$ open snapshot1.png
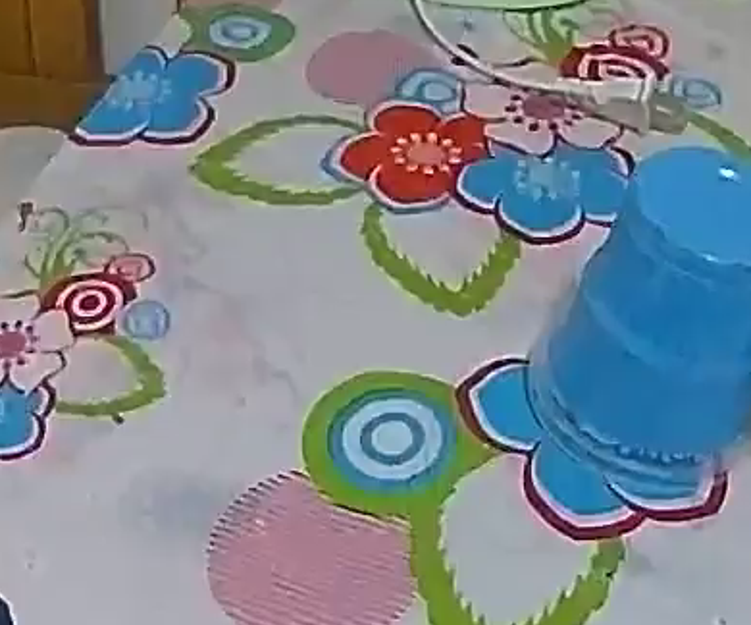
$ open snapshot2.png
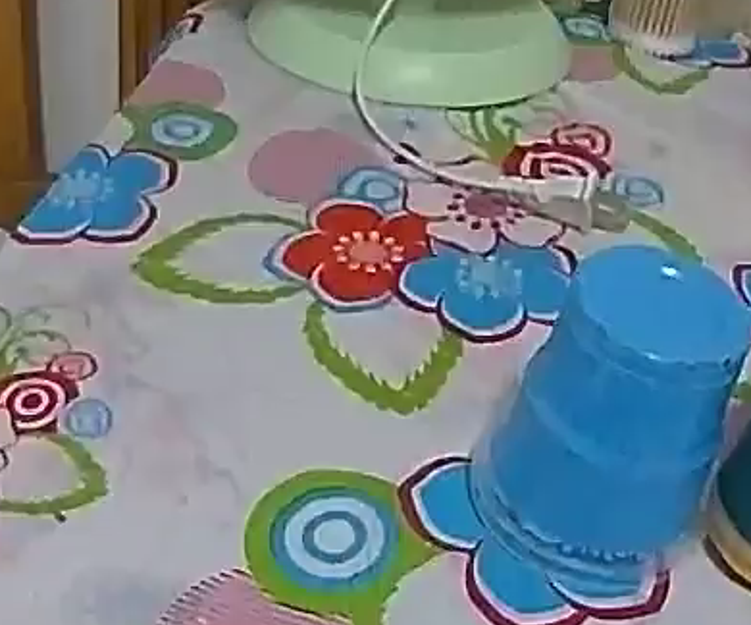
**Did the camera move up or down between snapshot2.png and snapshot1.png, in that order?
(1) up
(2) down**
(2)

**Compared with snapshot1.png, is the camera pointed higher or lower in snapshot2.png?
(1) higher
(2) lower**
(1)

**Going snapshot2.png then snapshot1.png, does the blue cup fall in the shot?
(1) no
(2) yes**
(1)

